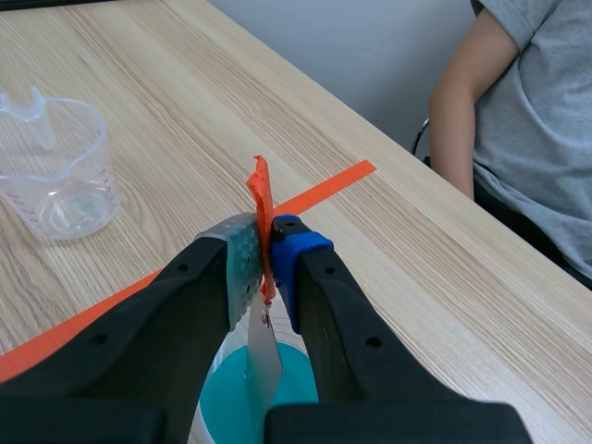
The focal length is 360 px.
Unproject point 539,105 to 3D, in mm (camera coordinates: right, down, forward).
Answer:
(391, -188, 586)

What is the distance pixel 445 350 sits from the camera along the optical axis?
304 mm

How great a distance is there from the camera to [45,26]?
1.641 feet

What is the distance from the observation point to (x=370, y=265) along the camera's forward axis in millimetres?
345

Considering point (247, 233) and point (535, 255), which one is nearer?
point (247, 233)

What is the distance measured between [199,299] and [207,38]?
56.8 cm

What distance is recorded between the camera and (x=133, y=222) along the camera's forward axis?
1.082ft

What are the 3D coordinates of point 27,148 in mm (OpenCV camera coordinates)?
(-232, -61, 302)

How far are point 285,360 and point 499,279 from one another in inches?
9.54

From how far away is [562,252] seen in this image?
57.9 centimetres

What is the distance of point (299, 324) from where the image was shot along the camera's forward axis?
106 millimetres

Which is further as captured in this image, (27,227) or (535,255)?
(535,255)

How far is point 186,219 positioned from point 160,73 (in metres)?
0.251

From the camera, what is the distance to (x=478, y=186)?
638 mm

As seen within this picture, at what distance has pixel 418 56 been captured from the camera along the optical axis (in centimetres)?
84.2

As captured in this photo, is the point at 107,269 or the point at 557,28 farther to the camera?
the point at 557,28

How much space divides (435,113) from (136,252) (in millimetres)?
577

